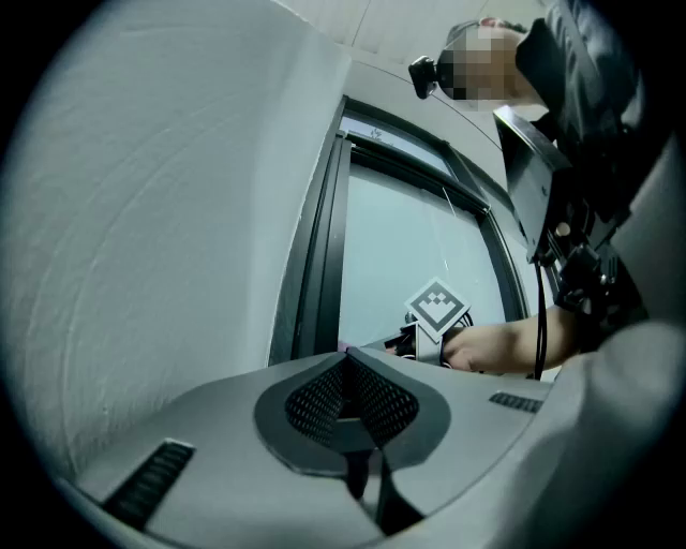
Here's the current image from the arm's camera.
**Question:** 46 centimeters — is point 441,306 closer than that to the camera?
[A] No
[B] Yes
**Answer:** [B] Yes

**Question:** At what distance from the camera does point 315,172 appear?
[A] 37.5 centimeters
[B] 65.0 centimeters
**Answer:** [A] 37.5 centimeters

**Question:** Give me the difference in range between point 409,305 and point 437,336, the first being farther.
[A] 7.2 centimeters
[B] 3.4 centimeters
**Answer:** [B] 3.4 centimeters

**Question:** Estimate the distance between the camera and point 382,290.
[A] 28.0 centimeters
[B] 55.5 centimeters
[C] 39.5 centimeters
[D] 19.9 centimeters
**Answer:** [C] 39.5 centimeters

**Question:** Does point 422,196 lie beyond 150 centimeters of the camera?
[A] Yes
[B] No
**Answer:** [B] No

